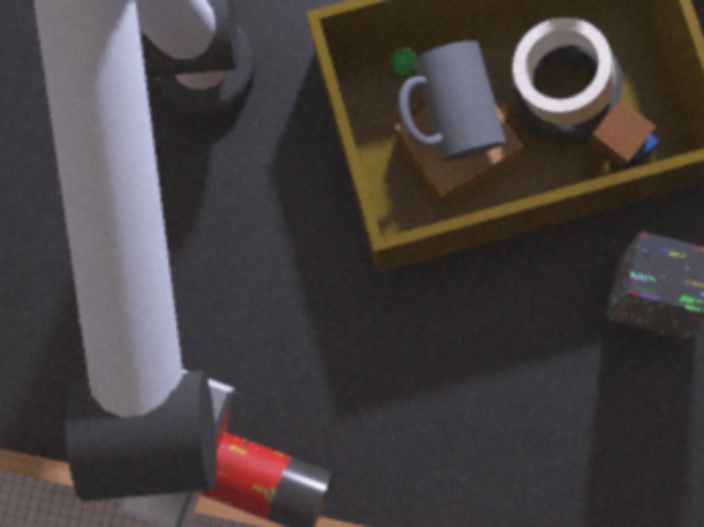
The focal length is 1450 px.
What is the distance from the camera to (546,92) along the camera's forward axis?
5.171 feet

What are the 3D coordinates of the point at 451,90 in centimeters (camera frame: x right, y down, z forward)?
(10.0, -17.5, 145.8)

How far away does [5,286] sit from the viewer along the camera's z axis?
1565 mm

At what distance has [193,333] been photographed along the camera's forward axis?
1.546 m

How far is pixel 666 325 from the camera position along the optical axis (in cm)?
147.2

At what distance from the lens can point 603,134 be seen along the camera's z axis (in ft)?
4.828

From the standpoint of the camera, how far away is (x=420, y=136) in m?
1.459

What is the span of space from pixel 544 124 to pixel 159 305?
2.123 feet

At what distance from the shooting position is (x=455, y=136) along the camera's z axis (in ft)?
4.785

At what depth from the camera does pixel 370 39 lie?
1582mm

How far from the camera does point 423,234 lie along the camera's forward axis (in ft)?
4.700

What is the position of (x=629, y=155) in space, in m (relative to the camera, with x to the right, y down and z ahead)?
(0.284, -0.111, 1.470)

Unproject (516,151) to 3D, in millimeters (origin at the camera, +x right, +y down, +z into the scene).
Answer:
(174, -119, 1524)
